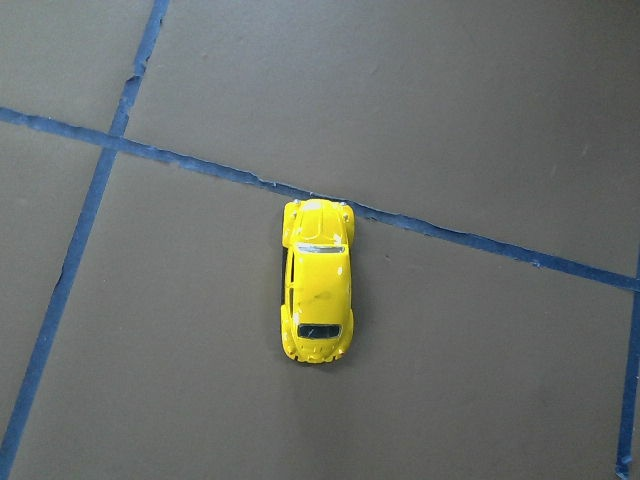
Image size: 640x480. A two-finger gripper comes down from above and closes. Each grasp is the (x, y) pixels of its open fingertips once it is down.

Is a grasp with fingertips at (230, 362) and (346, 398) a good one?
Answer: No

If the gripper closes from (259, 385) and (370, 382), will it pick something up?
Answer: No

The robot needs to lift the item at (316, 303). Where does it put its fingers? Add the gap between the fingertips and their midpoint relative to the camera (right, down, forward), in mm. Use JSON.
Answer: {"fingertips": [[267, 279], [360, 281]], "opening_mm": 62, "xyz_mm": [-4, 25, 309]}

